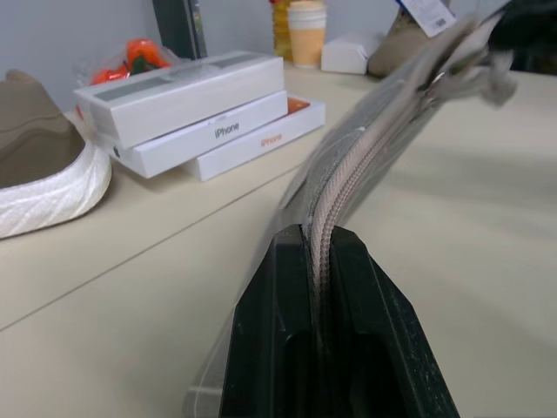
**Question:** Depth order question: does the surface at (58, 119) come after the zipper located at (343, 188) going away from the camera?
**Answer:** Yep.

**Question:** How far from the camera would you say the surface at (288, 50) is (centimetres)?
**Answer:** The depth is 67.5 centimetres.

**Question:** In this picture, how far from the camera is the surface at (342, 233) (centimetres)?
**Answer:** 7.7 centimetres or so.

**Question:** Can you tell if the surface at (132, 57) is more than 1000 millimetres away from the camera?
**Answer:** Nope.

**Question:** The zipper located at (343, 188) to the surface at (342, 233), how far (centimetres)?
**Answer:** 1.1 centimetres

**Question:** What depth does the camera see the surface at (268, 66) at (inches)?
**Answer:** Approximately 13.3 inches.

